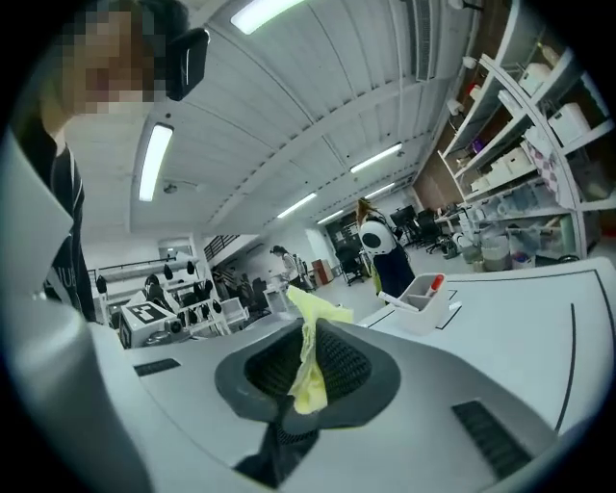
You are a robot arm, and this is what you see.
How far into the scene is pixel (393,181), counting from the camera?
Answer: Approximately 181.0 in.
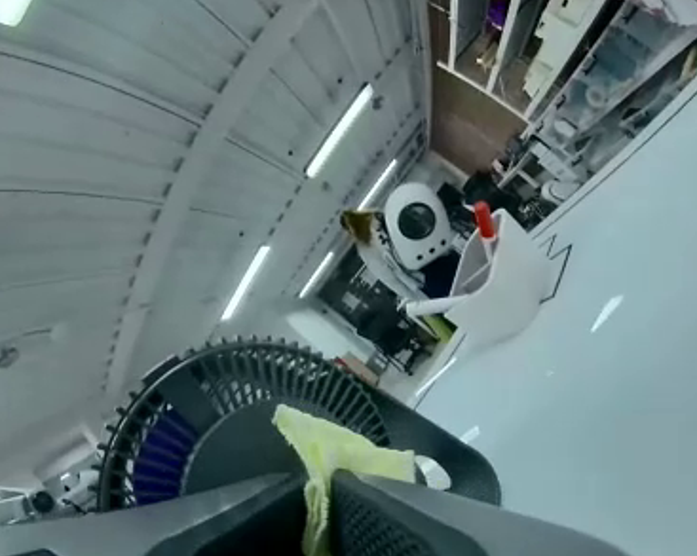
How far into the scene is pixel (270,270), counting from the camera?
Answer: Approximately 195.6 in.
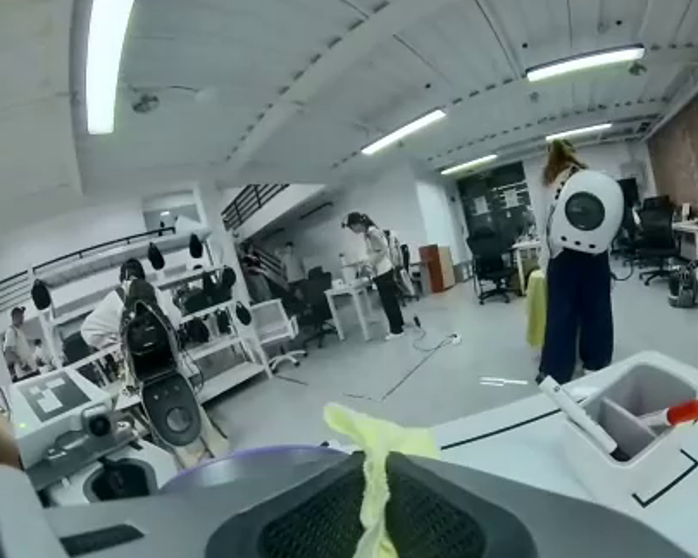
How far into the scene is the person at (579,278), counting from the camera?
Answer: Approximately 44.1 in.
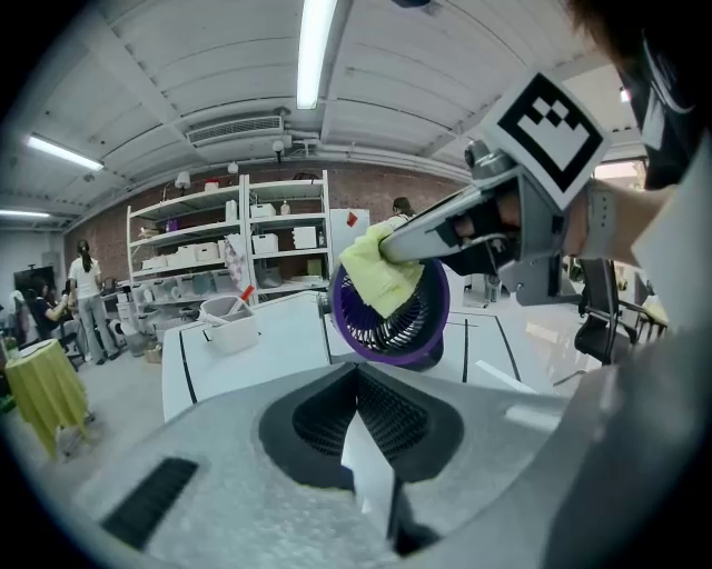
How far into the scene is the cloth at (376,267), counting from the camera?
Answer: Approximately 6.6 in.
